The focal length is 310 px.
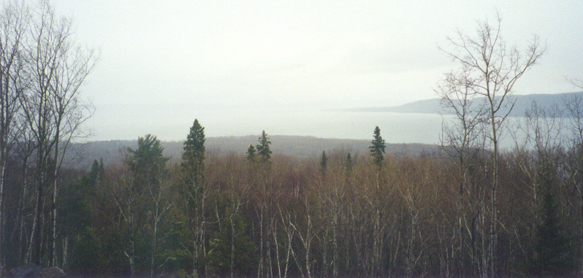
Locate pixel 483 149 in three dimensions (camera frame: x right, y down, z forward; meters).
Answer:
(9.61, 0.51, 15.29)

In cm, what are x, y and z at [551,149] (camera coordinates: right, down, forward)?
(1854, 78, 2172)

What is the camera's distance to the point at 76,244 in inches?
1092

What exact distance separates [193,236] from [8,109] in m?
14.3

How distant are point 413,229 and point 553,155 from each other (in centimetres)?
1380

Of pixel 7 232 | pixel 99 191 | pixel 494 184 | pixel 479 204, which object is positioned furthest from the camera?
pixel 99 191

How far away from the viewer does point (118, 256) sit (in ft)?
78.1

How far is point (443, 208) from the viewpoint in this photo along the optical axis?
1041 inches

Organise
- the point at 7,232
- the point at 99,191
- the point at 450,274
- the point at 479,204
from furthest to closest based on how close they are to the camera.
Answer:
the point at 99,191, the point at 450,274, the point at 7,232, the point at 479,204

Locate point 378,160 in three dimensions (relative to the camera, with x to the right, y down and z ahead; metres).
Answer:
(10.28, 2.52, 36.22)

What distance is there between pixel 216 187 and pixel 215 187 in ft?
3.39

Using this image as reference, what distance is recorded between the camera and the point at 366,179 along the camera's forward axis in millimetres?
25328

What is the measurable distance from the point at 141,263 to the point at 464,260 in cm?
2685

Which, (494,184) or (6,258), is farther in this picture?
(6,258)

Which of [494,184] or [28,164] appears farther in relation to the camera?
[28,164]

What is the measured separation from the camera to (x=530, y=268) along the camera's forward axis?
59.9 feet

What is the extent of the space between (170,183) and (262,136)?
51.6ft

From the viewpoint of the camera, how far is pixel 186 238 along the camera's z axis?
986 inches

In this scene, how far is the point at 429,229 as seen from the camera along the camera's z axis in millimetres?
27109

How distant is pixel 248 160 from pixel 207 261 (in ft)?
56.1

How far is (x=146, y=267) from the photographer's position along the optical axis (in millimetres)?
24453

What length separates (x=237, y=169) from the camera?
40.0 m

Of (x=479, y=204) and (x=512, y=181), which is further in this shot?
(x=512, y=181)
